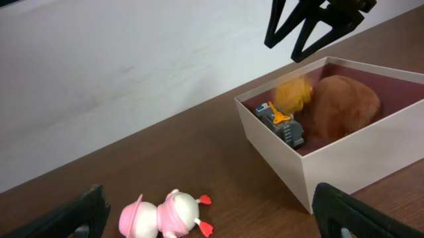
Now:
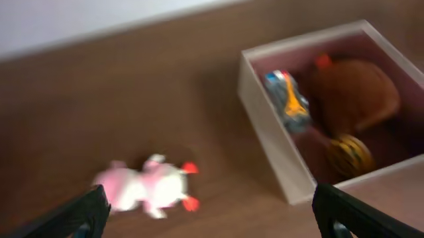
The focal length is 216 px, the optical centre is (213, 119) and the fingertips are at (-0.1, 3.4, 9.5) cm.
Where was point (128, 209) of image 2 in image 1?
[144, 236]
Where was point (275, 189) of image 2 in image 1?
[294, 204]
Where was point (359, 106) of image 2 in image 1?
[338, 106]
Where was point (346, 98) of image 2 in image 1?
[325, 104]
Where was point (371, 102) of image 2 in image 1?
[345, 100]
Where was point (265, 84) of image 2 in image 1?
[257, 114]
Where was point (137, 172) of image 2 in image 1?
[155, 207]
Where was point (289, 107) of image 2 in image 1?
[276, 119]
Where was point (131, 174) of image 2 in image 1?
[147, 206]
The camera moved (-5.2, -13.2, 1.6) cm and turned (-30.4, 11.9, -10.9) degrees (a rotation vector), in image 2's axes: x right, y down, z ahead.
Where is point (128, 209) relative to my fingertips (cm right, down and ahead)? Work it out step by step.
In image 1: (144, 236)
Lens distortion: small
With the camera's turn undone = (144, 236) rotated by (30.4, -11.9, 10.9) degrees = (91, 98)
Shift in y = 98 - 209 = -111 px
Pixels from centre = 98 - 119 = -21 px
Depth = (focal length * move down - pixels from centre * move ahead) / shift = (216 * (-13.2) - (-21) * 1.6) / (-111) = (-2851.2 - (-33.6)) / (-111) = -2817.6 / (-111) = 25.4 cm
Right of the camera = (x - centre x) * depth / focal length = (128 - 213) * 25.4 / 216 = -10.0 cm
Down from the camera = (y - centre y) * depth / focal length = (209 - 119) * 25.4 / 216 = 10.6 cm
Offset = (right, down, depth) - fingertips = (-10.0, 10.6, 25.4) - (-0.1, 3.4, 9.5) = (-9.9, 7.2, 15.9) cm
Between the fingers? no
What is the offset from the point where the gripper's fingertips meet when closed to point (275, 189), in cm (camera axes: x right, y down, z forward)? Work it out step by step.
In image 1: (294, 204)
Lens distortion: small
With the camera's turn undone = (294, 204) rotated by (30.4, -11.9, 10.9) degrees = (237, 92)
Shift in y = 92 - 189 = -97 px
Pixels from centre = 92 - 119 = -27 px
Depth = (focal length * move down - pixels from centre * move ahead) / shift = (216 * (-13.2) - (-27) * 1.6) / (-97) = (-2851.2 - (-43.2)) / (-97) = -2808 / (-97) = 28.9 cm
Right of the camera = (x - centre x) * depth / focal length = (275 - 213) * 28.9 / 216 = 8.3 cm
Down from the camera = (y - centre y) * depth / focal length = (189 - 119) * 28.9 / 216 = 9.4 cm
Offset = (right, down, depth) - fingertips = (8.3, 9.4, 28.9) - (-0.1, 3.4, 9.5) = (8.4, 6.0, 19.4) cm
Between the fingers? no
